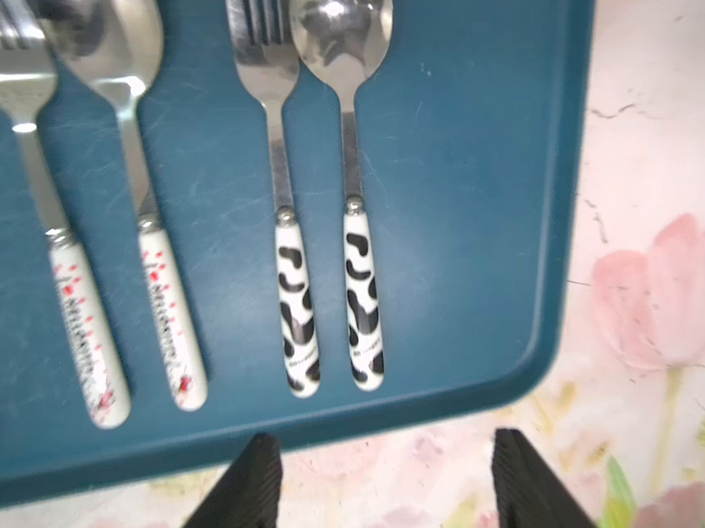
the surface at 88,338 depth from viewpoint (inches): 6.9
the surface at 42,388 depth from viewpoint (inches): 7.5
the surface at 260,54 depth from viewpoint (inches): 5.6
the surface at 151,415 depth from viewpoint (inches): 8.0
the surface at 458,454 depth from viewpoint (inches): 9.7
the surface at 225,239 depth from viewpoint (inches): 6.8
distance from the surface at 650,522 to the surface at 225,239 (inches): 13.7
